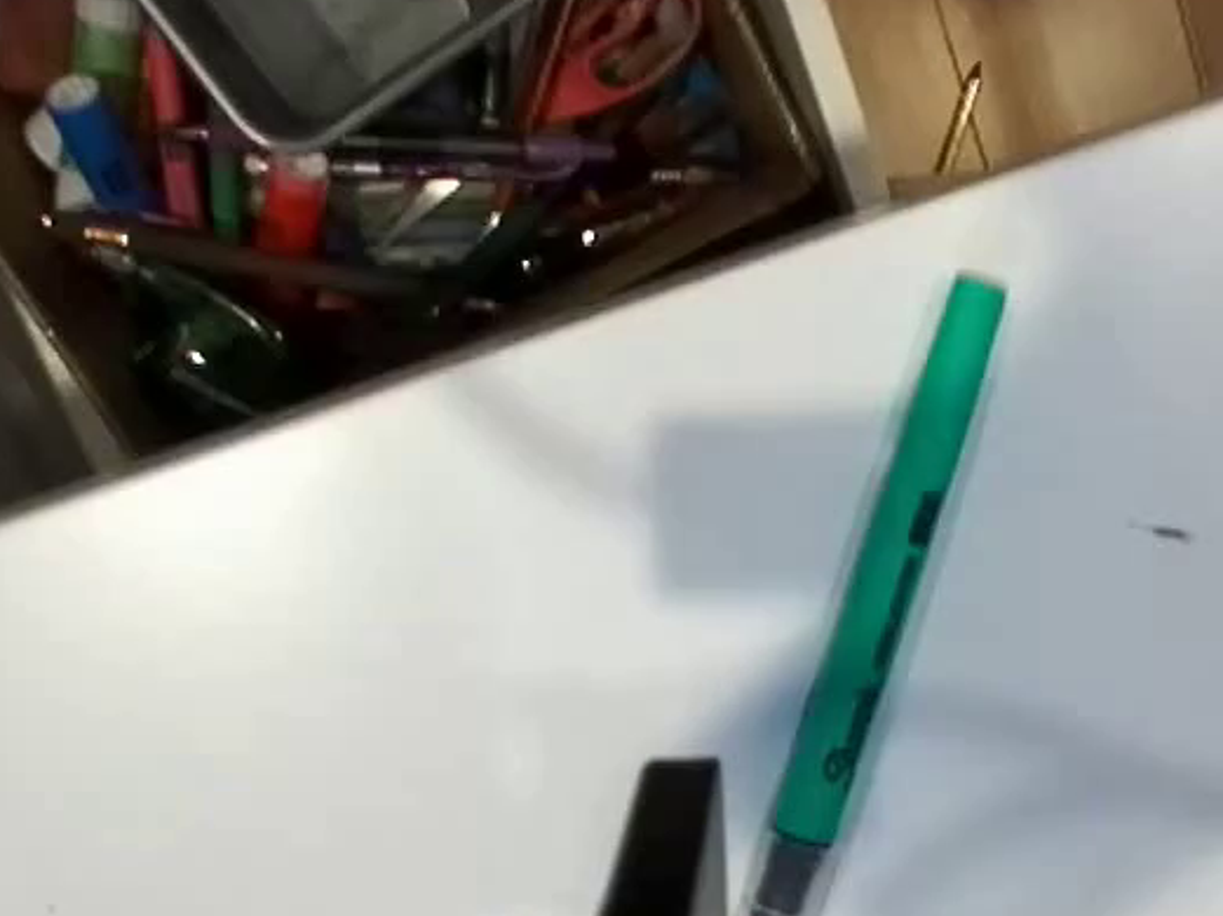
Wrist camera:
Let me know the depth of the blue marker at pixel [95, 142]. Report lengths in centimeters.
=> 53.2
